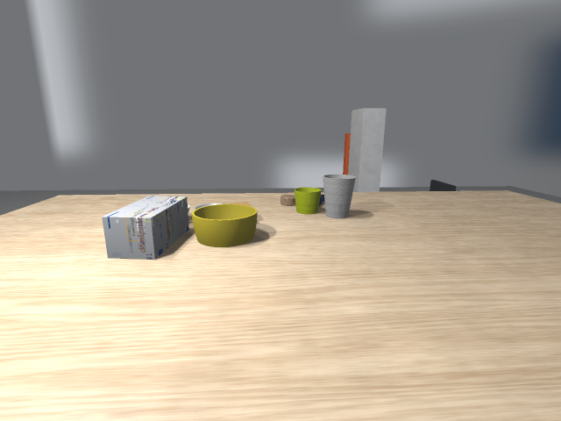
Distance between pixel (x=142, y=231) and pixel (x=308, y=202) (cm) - 39.0 cm
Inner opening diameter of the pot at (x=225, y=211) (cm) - 11.1 cm
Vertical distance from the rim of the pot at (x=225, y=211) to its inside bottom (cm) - 4.6 cm
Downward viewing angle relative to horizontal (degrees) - 15°
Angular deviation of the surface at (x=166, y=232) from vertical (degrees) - 0°
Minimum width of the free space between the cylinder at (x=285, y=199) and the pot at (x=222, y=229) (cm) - 22.2 cm
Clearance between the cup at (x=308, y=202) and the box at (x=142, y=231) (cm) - 26.1 cm
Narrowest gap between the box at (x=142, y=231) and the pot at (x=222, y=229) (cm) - 2.6 cm
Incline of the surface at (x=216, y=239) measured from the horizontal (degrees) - 80°
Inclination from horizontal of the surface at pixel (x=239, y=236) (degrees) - 80°
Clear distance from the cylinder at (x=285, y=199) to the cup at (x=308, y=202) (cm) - 3.7 cm
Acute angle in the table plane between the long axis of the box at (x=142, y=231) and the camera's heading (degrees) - 4°
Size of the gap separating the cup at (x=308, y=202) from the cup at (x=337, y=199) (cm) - 1.1 cm
